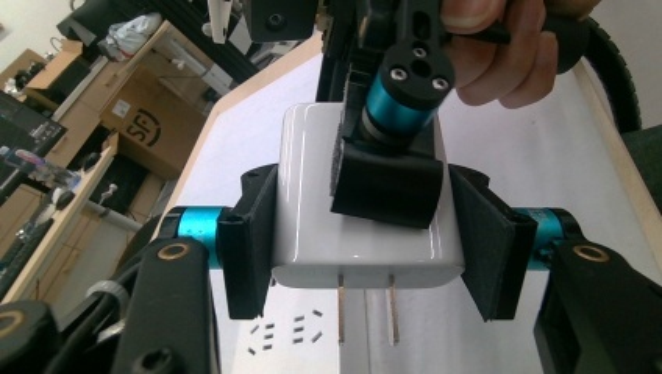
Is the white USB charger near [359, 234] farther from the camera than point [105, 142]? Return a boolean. false
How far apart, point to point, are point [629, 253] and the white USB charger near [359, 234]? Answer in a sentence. From point [629, 253] to the white USB charger near [359, 234] it is 0.145 metres.
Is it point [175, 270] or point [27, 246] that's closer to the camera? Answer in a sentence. Between point [175, 270] and point [27, 246], the lens is nearest to point [175, 270].
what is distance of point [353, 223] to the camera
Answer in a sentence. The distance from the camera to point [353, 223] is 0.088 metres.
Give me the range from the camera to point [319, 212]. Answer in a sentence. The image puts point [319, 212] at a depth of 0.089 metres.
